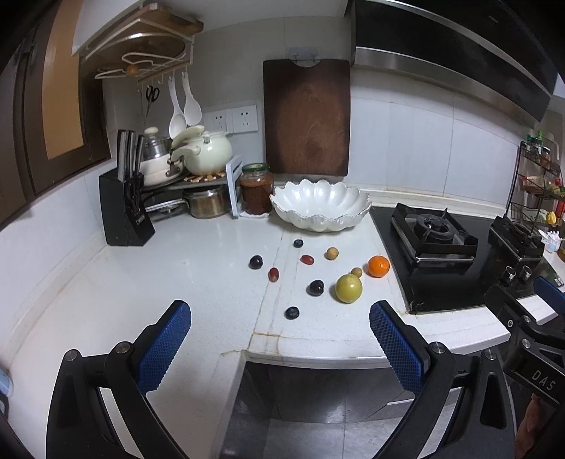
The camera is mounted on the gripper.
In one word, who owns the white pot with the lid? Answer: Unknown
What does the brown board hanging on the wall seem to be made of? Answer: Wood, it seems
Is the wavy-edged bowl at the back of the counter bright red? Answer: No, it's white.
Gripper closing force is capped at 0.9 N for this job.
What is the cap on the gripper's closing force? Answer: The closing force is capped at 0.9 N.
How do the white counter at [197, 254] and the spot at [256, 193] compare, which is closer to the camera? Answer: The white counter, I think.
